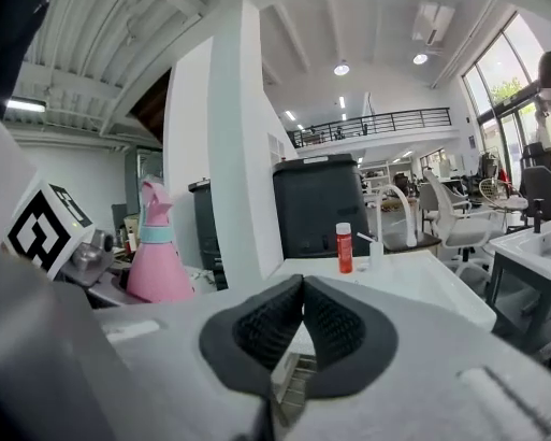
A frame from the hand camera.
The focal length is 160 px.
Any idea how far the surface at (190, 208) is from the surface at (349, 318)? Measure in m.
Answer: 1.62 m
Estimate how far from the lens the surface at (349, 318) is. Measure in m.
Answer: 0.07 m
What's the distance to the surface at (223, 154) from the camera position? Measure in m.
Answer: 0.69 m
In this picture, how far from the camera is the surface at (435, 159)? Measure in m.
Answer: 4.16 m
Work out how far the surface at (223, 154) is from the surface at (344, 72). Measure in m.
Answer: 6.53 m
